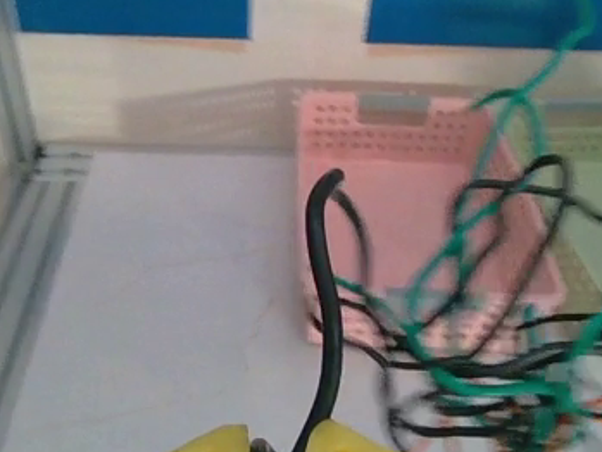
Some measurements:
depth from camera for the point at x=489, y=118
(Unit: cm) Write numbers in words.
seventy-four centimetres

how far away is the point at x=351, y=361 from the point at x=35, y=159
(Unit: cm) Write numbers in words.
forty-six centimetres

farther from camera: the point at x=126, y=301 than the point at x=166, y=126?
no

